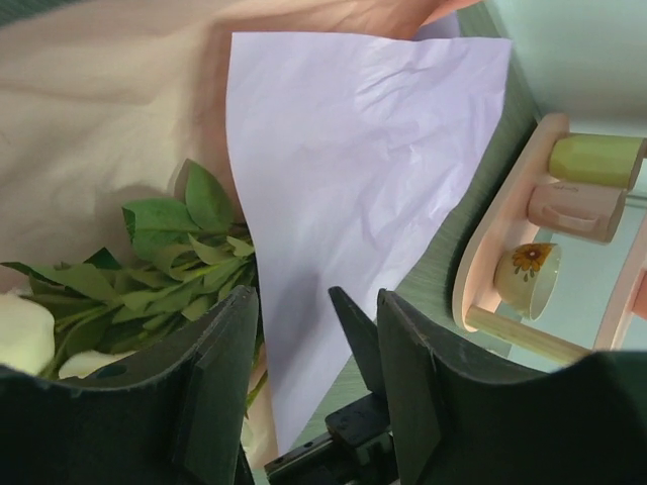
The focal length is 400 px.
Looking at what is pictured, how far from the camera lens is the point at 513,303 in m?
0.560

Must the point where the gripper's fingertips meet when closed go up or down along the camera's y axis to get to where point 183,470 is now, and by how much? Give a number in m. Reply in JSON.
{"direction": "down", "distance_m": 0.023}

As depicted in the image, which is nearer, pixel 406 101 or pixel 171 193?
pixel 171 193

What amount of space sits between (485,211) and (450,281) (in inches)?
4.69

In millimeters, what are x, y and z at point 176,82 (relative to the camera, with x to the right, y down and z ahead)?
(-79, -87, 211)

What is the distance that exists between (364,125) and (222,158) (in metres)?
0.097

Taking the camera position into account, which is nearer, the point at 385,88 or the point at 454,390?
the point at 454,390

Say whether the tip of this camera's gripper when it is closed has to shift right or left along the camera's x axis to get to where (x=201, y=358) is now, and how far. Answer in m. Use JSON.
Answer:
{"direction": "left", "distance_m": 0.022}

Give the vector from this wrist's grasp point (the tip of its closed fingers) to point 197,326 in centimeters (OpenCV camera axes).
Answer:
(-2.9, 0.3, -4.9)

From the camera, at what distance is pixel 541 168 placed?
2.001ft

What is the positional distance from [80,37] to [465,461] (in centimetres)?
21.5

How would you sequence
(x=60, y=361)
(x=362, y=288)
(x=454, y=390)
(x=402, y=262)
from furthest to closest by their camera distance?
(x=402, y=262) → (x=362, y=288) → (x=60, y=361) → (x=454, y=390)

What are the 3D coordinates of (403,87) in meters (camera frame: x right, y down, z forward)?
(0.055, -0.109, 0.275)

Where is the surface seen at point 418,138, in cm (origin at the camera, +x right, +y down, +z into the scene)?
(7.3, -8.2, 30.8)

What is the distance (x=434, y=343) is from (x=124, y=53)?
0.194 meters

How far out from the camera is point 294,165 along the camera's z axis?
9.49 inches

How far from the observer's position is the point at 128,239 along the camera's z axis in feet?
0.700

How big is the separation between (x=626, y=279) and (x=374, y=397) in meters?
0.335

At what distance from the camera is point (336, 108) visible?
0.250m

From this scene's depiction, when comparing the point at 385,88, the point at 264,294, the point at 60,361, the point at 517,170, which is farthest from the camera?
the point at 517,170

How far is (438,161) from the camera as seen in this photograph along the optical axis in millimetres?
331

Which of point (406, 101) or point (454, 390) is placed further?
point (406, 101)

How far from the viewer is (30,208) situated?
178mm

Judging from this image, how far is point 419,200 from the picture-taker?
332 mm

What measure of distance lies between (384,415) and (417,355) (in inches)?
6.74

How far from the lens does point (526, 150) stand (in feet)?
1.901

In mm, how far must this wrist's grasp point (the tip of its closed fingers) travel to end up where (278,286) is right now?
108
